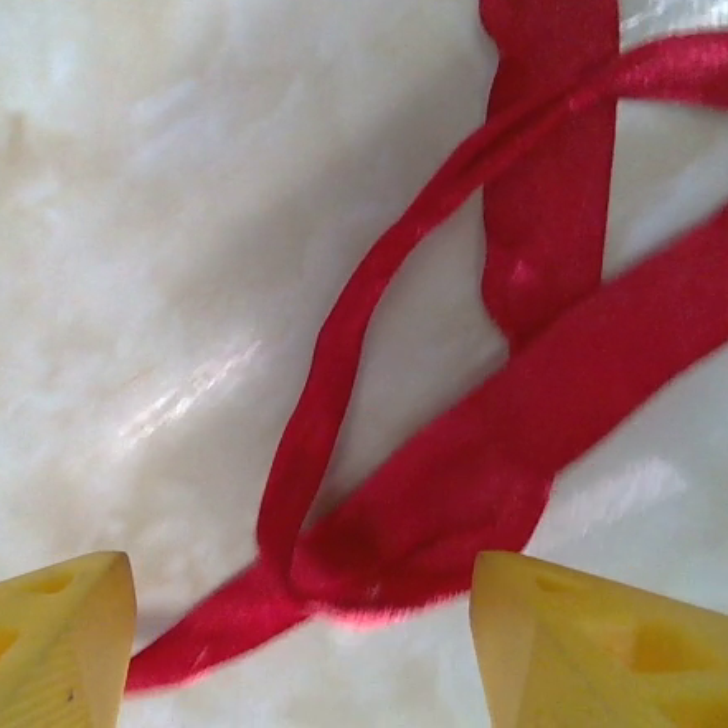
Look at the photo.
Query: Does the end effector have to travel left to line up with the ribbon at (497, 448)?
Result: no
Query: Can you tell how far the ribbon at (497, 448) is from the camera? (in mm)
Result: roughly 118 mm
